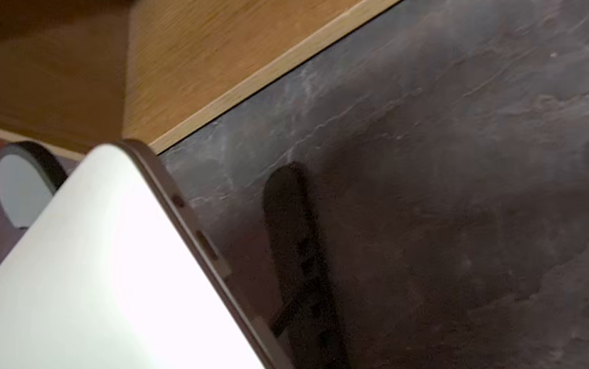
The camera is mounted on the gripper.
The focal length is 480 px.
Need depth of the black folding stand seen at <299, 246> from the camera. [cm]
25.4 cm
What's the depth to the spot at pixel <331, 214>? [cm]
25.1 cm
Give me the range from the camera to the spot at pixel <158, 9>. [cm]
41.0 cm
